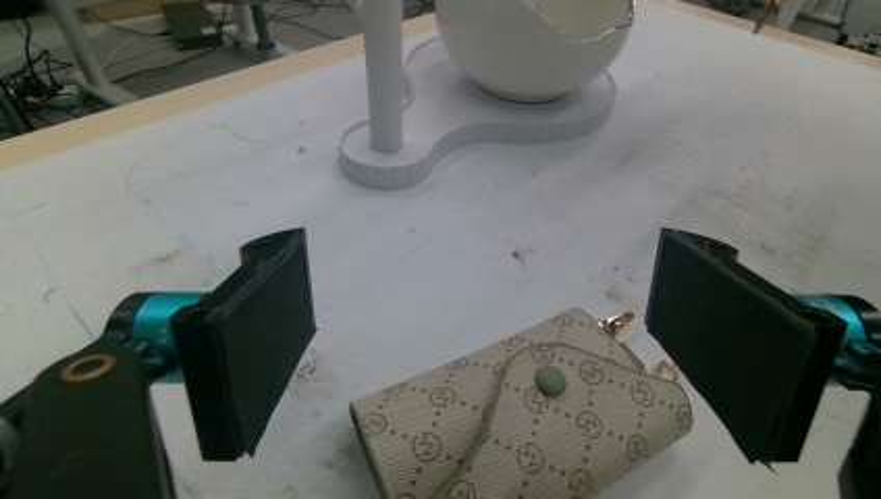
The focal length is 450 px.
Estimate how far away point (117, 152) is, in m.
0.278
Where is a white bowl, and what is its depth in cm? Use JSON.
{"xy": [530, 46], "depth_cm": 27.3}
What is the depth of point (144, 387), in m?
0.058
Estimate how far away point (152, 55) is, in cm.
175.3
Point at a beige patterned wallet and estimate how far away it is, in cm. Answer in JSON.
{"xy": [539, 416], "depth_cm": 14.4}
